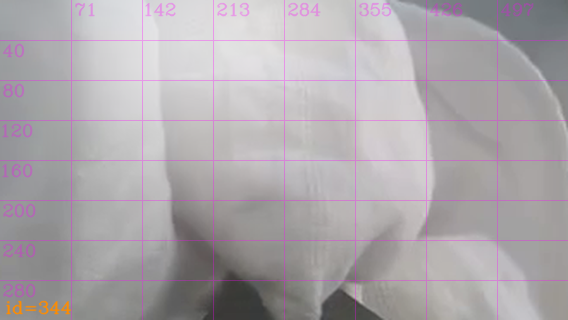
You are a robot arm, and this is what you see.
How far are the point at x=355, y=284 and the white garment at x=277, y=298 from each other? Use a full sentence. From the point at x=355, y=284 to the white garment at x=277, y=298 it is 2.9 centimeters.
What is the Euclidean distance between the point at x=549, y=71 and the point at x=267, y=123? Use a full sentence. Measured point to point, the point at x=549, y=71 and the point at x=267, y=123 are 232.0 centimeters apart.
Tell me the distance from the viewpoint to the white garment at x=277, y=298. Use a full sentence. The white garment at x=277, y=298 has a depth from the camera of 8.8 centimeters.
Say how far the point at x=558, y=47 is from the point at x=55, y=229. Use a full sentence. The estimated distance from the point at x=55, y=229 to the point at x=558, y=47 is 246.8 centimeters.
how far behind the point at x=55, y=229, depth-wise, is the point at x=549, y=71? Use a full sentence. The point at x=549, y=71 sits deeper in the scene than the point at x=55, y=229, by 208.8 centimeters.
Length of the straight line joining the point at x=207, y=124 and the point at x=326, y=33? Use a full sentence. In the real scene, the point at x=207, y=124 and the point at x=326, y=33 are separated by 3.4 centimeters, point to point.
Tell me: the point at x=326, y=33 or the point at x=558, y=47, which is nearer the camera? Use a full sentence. The point at x=326, y=33 and the point at x=558, y=47 differ in depth, and the closer of them is the point at x=326, y=33.
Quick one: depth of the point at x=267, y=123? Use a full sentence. The point at x=267, y=123 appears at a camera distance of 10.2 centimeters.
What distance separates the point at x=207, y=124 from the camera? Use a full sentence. The point at x=207, y=124 has a depth from the camera of 10.2 centimeters.
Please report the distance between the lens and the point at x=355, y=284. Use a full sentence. From where the picture was taken, the point at x=355, y=284 is about 11.2 centimeters away.
